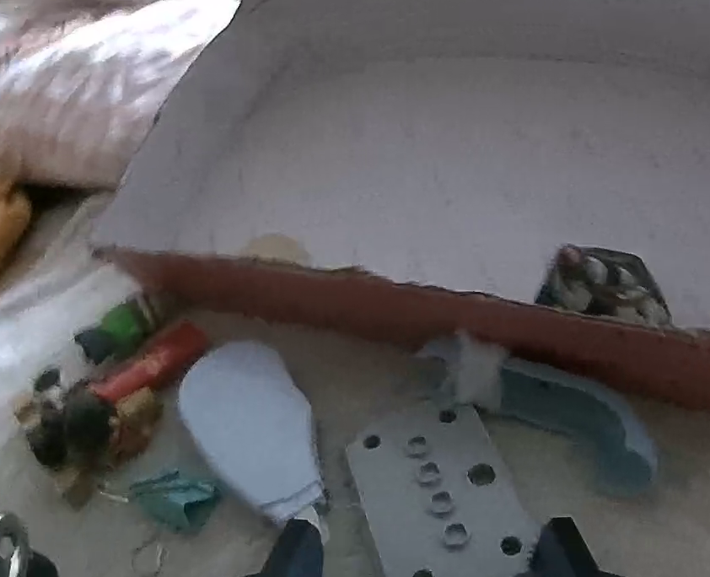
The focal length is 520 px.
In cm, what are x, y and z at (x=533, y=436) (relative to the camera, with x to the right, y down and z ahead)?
(5.1, 4.2, 13.9)

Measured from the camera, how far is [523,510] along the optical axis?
0.380 ft

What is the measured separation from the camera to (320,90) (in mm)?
277

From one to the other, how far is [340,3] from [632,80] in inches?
5.90

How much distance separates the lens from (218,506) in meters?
0.144

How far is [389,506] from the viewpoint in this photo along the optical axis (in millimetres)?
127

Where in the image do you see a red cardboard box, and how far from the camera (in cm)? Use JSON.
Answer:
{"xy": [601, 346], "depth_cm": 12.2}

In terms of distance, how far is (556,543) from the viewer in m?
0.090

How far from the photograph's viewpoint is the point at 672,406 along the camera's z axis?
132 millimetres

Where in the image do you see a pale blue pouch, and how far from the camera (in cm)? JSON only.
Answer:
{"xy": [255, 430], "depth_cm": 14.8}

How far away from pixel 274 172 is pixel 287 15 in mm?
97

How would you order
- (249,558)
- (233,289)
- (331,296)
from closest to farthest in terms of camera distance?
(249,558) < (331,296) < (233,289)

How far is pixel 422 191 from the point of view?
0.696 ft

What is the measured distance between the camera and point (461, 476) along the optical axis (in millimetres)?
128

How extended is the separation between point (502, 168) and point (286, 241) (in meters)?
0.092

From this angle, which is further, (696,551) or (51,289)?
(51,289)

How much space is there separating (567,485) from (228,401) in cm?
10.6

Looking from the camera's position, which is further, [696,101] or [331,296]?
[696,101]

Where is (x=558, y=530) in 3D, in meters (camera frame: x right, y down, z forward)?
(0.042, 0.050, 0.093)
